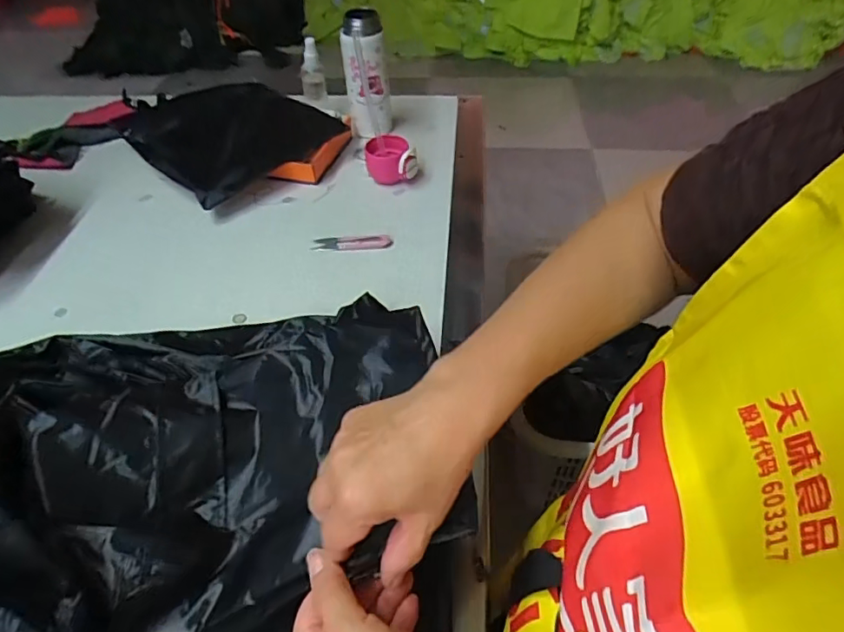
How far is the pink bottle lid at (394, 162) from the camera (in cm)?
80.6
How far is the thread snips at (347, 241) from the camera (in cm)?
71.3
